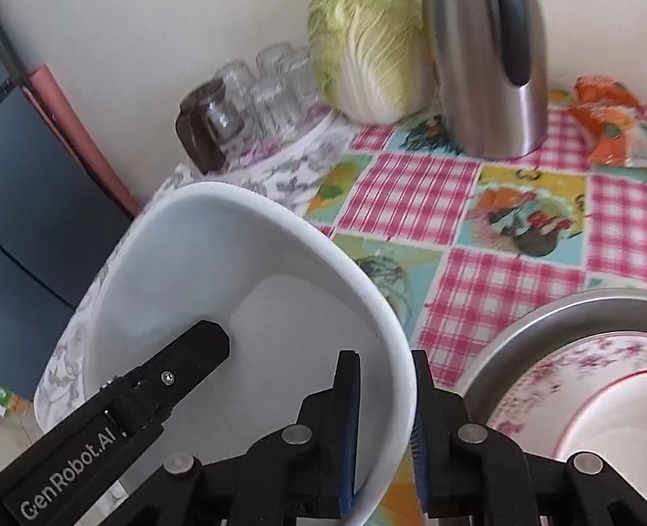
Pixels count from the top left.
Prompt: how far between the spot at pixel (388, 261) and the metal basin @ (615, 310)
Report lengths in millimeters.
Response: 203 mm

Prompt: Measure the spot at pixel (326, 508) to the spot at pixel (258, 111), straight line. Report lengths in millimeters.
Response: 493 mm

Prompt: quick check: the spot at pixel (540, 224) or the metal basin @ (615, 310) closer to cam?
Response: the metal basin @ (615, 310)

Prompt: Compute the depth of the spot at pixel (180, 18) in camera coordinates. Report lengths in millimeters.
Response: 632 mm

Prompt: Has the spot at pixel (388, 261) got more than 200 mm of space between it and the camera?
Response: yes

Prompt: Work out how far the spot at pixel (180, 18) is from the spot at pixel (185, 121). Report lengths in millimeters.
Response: 364 mm

